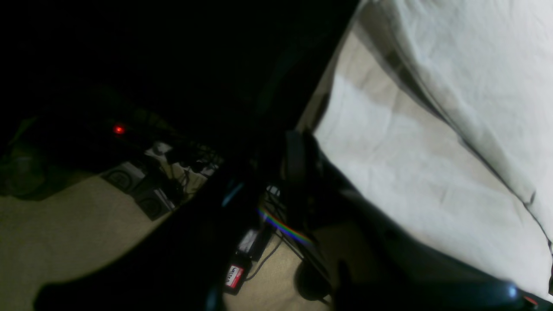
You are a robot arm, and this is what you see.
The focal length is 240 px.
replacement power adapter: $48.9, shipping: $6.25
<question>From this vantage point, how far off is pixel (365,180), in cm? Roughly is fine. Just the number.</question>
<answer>17</answer>
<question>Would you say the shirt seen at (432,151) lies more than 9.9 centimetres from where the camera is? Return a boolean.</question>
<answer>true</answer>
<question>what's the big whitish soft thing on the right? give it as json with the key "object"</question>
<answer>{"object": "cloth"}</answer>
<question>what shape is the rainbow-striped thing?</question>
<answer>a long, thin strip</answer>
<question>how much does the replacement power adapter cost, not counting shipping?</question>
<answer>$48.9</answer>
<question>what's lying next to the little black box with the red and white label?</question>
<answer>a thin dark cable is next to the little black box.</answer>
